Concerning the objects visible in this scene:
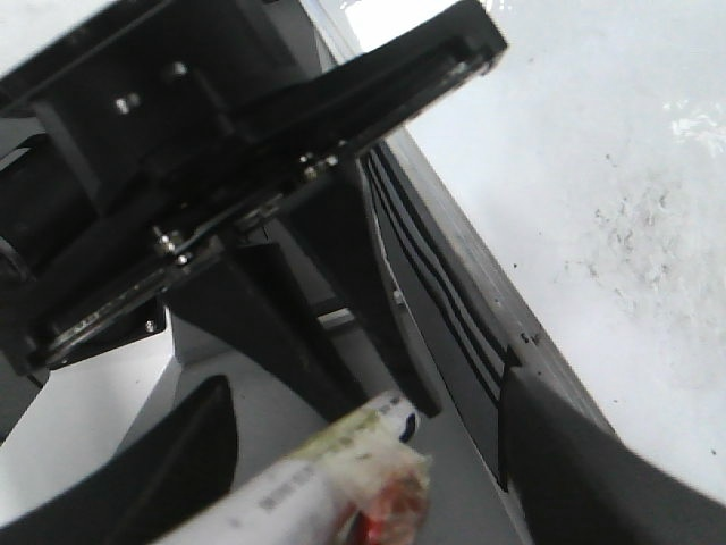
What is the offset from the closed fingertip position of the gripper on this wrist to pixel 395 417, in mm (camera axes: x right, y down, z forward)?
(5, 2, 5)

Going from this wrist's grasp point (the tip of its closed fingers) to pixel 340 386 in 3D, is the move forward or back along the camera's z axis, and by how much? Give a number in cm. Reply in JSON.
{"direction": "forward", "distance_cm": 3.3}

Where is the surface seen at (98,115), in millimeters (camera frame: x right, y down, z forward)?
(-60, -32, 125)

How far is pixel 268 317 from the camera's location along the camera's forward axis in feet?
0.469

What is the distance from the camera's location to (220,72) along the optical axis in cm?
12.5

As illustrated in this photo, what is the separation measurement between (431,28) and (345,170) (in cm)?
4.2

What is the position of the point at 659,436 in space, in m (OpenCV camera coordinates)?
(0.118, 0.071, 0.227)

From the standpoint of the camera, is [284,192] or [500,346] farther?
[500,346]

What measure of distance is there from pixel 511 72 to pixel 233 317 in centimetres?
26.2

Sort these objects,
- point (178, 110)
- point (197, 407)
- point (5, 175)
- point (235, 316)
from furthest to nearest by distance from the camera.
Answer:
point (5, 175)
point (235, 316)
point (178, 110)
point (197, 407)

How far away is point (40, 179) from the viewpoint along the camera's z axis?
22.9cm

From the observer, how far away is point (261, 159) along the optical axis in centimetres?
13.3

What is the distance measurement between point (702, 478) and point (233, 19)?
0.224 metres

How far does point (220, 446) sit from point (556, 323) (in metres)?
0.214

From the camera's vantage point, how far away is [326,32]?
55.8 cm

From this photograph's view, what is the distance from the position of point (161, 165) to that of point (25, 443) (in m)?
0.415

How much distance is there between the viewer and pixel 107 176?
129 millimetres

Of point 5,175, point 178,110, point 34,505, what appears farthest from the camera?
point 34,505

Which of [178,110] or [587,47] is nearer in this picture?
[178,110]

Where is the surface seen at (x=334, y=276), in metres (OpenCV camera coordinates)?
(-0.009, 0.004, 0.142)

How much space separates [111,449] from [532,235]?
342 millimetres

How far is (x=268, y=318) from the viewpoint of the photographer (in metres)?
0.143

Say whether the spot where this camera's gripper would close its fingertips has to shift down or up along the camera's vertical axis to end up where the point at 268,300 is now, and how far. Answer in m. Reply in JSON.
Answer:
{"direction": "up", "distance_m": 0.022}

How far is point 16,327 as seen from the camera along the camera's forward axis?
0.146m

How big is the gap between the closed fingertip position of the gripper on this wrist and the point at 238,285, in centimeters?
4.8

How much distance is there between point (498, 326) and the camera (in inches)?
11.84

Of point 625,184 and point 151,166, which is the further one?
point 625,184
